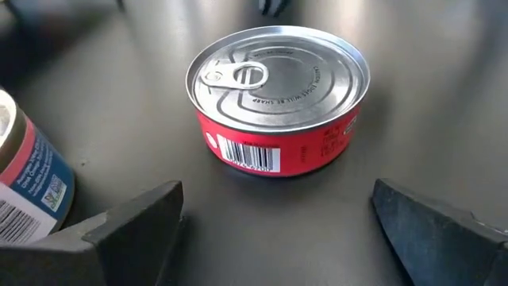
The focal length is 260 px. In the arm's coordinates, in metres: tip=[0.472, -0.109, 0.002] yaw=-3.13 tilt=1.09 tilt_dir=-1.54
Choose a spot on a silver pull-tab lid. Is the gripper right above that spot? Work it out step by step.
Silver pull-tab lid: pixel (277, 100)
Where the gripper would land: (279, 198)
Error right in the image ≈ 0.000 m
Error up in the image ≈ 0.029 m
Image right, in the arm's axes = (cos(yaw), sin(yaw)) = (cos(-3.13), sin(-3.13)) = (-1.000, -0.012)
Image up, in the arm's axes = (-sin(yaw), cos(yaw)) = (0.012, -1.000)
Move = error right * image right + error up * image up = 0.000 * (-1.000, -0.012) + 0.029 * (0.012, -1.000) = (0.000, -0.029) m
Target = tip + move = (0.472, -0.109) + (0.000, -0.029) = (0.472, -0.138) m
Distance to move = sqrt(0.000^2 + (-0.029)^2) = 0.029 m
Lined up (within 0.02 m)? 0.029 >= 0.02, so no
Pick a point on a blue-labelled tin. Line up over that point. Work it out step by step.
Blue-labelled tin: pixel (23, 183)
Where the gripper would land: (279, 198)
Error right in the image ≈ -0.091 m
Error up in the image ≈ -0.010 m (as if seen from straight overhead; perspective puts the point's pixel above the landing spot)
Image right, in the arm's axes = (cos(yaw), sin(yaw)) = (cos(-3.13), sin(-3.13)) = (-1.000, -0.012)
Image up, in the arm's axes = (-sin(yaw), cos(yaw)) = (0.012, -1.000)
Move = error right * image right + error up * image up = -0.091 * (-1.000, -0.012) + (-0.010) * (0.012, -1.000) = (0.091, 0.011) m
Target = tip + move = (0.472, -0.109) + (0.091, 0.011) = (0.563, -0.098) m
Distance to move = sqrt(0.091^2 + 0.011^2) = 0.092 m
Lined up already (within 0.02 m)? 0.092 >= 0.02, so no
